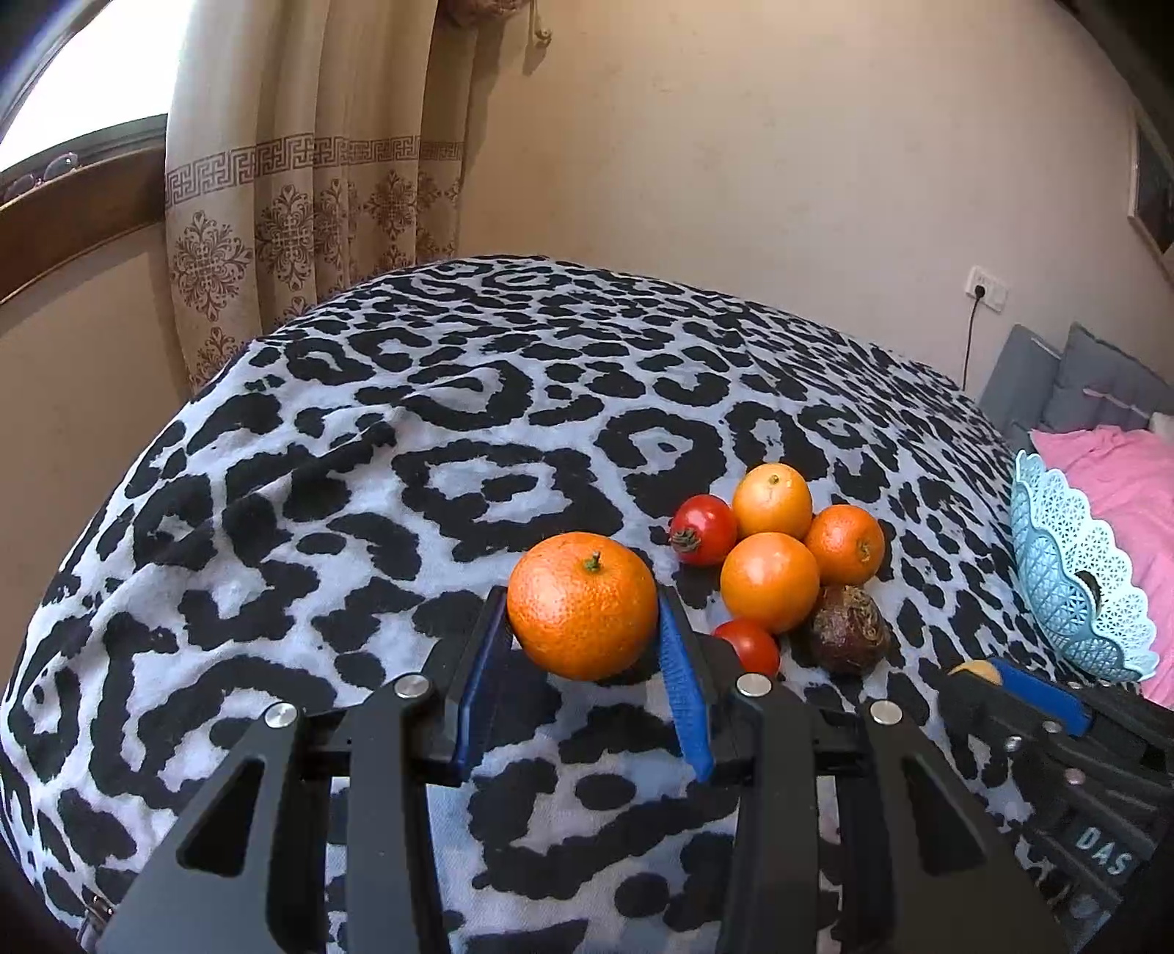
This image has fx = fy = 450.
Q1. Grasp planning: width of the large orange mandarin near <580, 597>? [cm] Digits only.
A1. 3.7

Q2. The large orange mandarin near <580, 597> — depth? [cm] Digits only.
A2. 10.3

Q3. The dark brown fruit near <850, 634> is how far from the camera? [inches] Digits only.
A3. 5.6

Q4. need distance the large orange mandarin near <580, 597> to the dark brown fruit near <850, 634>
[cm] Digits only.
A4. 11.2

